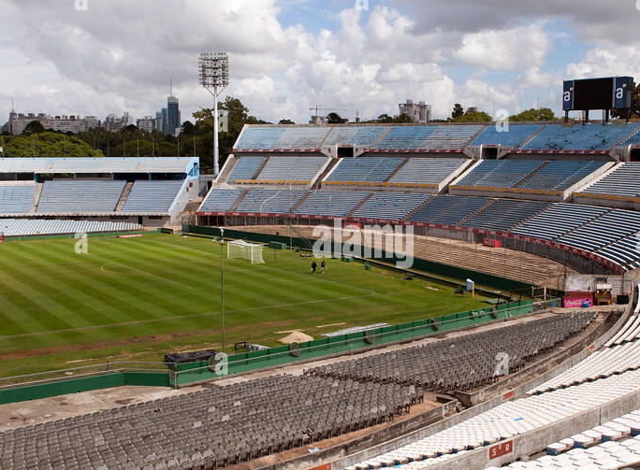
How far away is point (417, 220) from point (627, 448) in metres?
63.2

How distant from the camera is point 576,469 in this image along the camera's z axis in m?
9.73

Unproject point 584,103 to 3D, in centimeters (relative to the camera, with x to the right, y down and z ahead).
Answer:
(2625, -1303, 7476)

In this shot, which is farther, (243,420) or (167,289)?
(167,289)

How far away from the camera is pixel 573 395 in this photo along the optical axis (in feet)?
65.8

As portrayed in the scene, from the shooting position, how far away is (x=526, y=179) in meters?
74.4

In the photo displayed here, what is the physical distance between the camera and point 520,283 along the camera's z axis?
5106cm

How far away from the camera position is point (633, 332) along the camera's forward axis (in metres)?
33.3

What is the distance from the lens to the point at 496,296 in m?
50.7

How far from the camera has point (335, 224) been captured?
257ft

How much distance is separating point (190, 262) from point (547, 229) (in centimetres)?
2969

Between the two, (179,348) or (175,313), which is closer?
(179,348)

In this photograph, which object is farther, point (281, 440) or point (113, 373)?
point (113, 373)

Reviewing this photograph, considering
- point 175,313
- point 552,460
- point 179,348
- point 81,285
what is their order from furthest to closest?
point 81,285, point 175,313, point 179,348, point 552,460

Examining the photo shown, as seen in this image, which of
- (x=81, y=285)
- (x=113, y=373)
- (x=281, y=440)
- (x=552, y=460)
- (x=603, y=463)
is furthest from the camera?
(x=81, y=285)

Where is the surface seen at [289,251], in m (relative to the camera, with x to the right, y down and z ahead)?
(-2.74, 1.61, 69.77)

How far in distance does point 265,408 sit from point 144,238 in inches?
2250

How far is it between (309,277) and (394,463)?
39975 mm

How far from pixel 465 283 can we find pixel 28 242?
45864mm

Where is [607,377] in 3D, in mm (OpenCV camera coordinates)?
(9014, 4452, 23002)

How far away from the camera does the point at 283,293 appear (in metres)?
50.5

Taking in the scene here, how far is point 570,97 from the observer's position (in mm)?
76066

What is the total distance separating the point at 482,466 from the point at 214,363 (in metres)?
19.9
